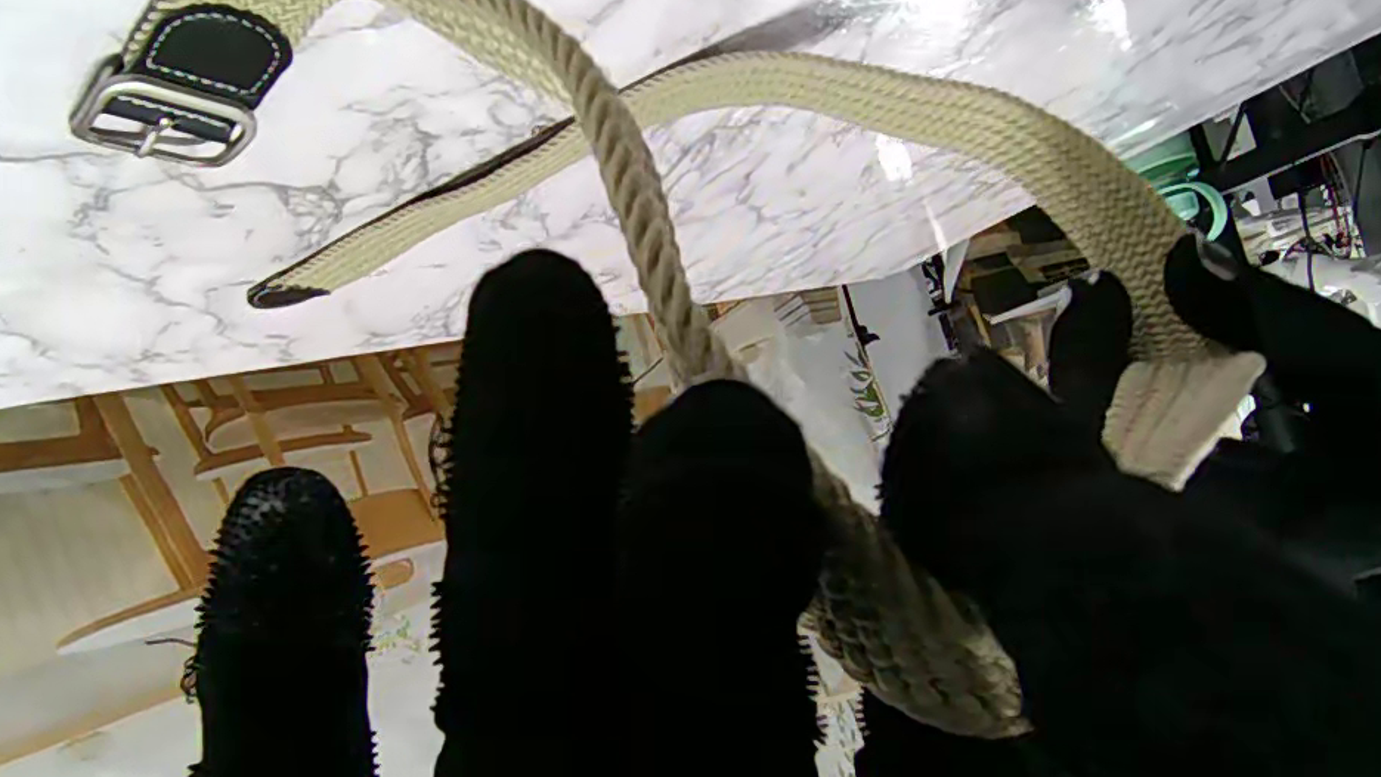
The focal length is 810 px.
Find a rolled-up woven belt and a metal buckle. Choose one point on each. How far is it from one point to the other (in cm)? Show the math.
Rolled-up woven belt: pixel (231, 15), depth ~ 21.2 cm
Metal buckle: pixel (177, 104), depth ~ 23.8 cm
Offset in the image plane ~ 3.3 cm
Depth offset = 23.8 - 21.2 = 2.6 cm
Total distance = sqrt(offset in the image plane**2 + depth offset**2) = sqrt(3.3**2 + 2.6**2) = 4.2 cm
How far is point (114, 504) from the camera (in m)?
0.565
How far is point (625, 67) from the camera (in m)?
0.309
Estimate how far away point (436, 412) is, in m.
0.800
